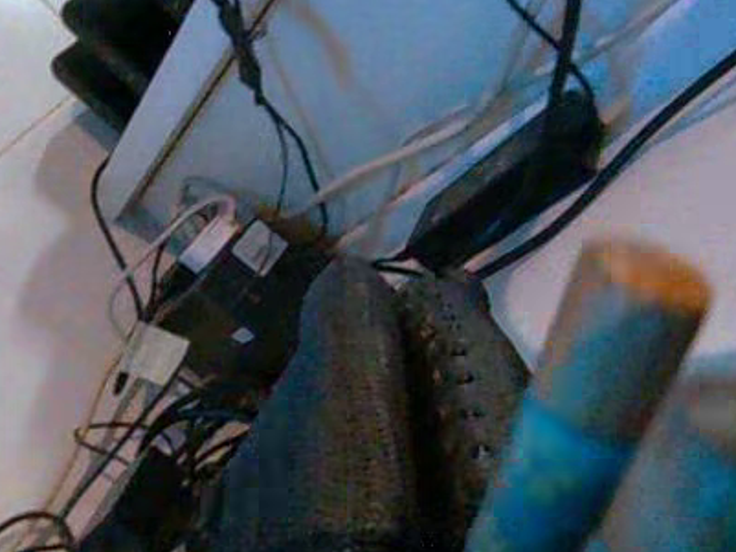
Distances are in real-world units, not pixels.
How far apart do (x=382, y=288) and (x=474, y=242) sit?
36.5 cm

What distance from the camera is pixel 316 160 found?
56.0 centimetres

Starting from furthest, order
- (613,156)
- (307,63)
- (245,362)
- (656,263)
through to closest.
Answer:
(245,362)
(307,63)
(613,156)
(656,263)

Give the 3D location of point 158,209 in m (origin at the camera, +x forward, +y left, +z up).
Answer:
(0.733, 0.208, 0.066)

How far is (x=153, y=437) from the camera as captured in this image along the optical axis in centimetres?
52.9

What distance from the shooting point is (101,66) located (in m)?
0.67

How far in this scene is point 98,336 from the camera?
0.72 meters

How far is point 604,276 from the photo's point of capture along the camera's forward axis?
2.40 inches

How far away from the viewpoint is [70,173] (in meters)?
0.75

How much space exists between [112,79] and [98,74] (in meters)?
0.01

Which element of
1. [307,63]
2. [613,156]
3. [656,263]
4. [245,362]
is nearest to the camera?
[656,263]

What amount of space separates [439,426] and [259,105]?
1.595 ft

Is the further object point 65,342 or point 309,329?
point 65,342

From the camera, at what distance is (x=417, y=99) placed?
1.532ft

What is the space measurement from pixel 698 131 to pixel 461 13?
14.3 cm

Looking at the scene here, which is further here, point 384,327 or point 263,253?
point 263,253

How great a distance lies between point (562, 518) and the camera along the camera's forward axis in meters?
0.07

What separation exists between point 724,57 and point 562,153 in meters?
0.09

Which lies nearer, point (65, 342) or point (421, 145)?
point (421, 145)

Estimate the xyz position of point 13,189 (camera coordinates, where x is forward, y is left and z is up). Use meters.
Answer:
(0.721, 0.349, 0.085)

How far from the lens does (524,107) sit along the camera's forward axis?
1.417 feet

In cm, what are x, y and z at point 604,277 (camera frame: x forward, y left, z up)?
(6.1, -1.9, 0.0)

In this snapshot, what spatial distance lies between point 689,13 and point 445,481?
1.139ft
